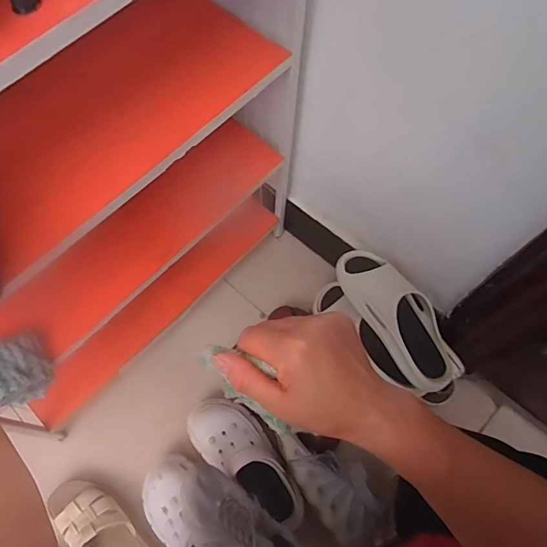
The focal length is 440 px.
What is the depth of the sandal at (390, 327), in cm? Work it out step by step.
Opposite edges: (336, 264), (453, 390)
Real span ≈ 28.8 cm
Span in the image = √((453 − 336)² + (390 − 264)²) = 172 px
Depth = focal length × real span ÷ span in the image = 440 × 28.8 ÷ 172 = 73.7 cm
